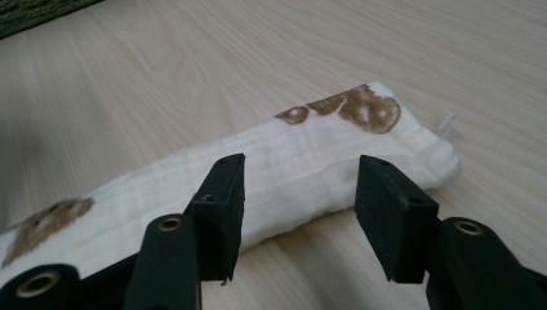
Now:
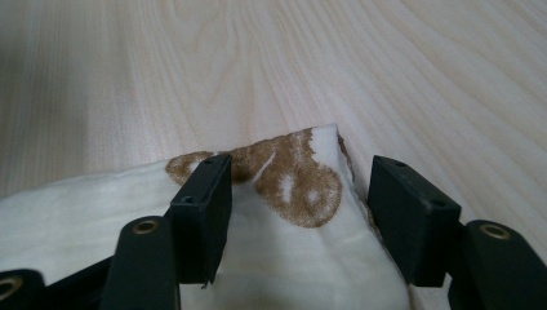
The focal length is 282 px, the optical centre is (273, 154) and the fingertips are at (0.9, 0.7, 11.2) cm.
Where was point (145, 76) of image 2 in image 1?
[143, 112]
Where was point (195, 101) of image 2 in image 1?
[187, 116]
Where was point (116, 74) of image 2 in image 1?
[120, 117]
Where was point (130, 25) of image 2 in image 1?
[119, 84]
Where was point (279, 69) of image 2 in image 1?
[238, 83]
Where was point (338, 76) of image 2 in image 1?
[279, 78]
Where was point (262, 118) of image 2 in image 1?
[238, 114]
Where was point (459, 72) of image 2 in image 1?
[351, 58]
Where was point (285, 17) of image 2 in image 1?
[231, 54]
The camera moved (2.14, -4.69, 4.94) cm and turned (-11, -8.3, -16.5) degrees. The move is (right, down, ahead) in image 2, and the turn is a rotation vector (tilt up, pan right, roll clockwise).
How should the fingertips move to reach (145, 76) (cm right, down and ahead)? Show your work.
In image 1: (143, 112)
Lens distortion: small
With the camera's turn undone = (143, 112) rotated by (11, 8.3, 16.5) degrees = (208, 28)
Disparity in x = 208 - 145 = 63 px
Pixels from centre = 208 - 273 = -65 px
Depth = (focal length · move right - pixels from centre · move ahead) / disparity = (282 · 2.14 - (-65) · 4.94) / 63 = (603.48 - (-321.1)) / 63 = 924.58 / 63 = 14.7 cm
Right of the camera = (x - centre x) · depth / focal length = (145 - 273) · 14.7 / 282 = -6.7 cm
Down from the camera = (y - centre y) · depth / focal length = (76 - 154) · 14.7 / 282 = -4.1 cm
Offset = (right, down, depth) - fingertips = (-6.7, -4.1, 14.7) - (0.9, 0.7, 11.2) = (-7.6, -4.8, 3.5) cm
Between the fingers? no
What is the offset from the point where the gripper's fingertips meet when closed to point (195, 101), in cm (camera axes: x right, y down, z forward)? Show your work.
In image 1: (187, 116)
Lens distortion: small
With the camera's turn undone = (187, 116) rotated by (11, 8.3, 16.5) degrees = (249, 43)
Disparity in y = 43 - 101 = -58 px
Pixels from centre = 43 - 154 = -111 px
Depth = (focal length · move down - pixels from centre · move ahead) / disparity = (282 · (-4.69) - (-111) · 4.94) / (-58) = (-1322.58 - (-548.34)) / (-58) = -774.24 / (-58) = 13.3 cm
Right of the camera = (x - centre x) · depth / focal length = (195 - 273) · 13.3 / 282 = -3.7 cm
Down from the camera = (y - centre y) · depth / focal length = (101 - 154) · 13.3 / 282 = -2.5 cm
Offset = (right, down, depth) - fingertips = (-3.7, -2.5, 13.3) - (0.9, 0.7, 11.2) = (-4.6, -3.2, 2.1) cm
Between the fingers? no
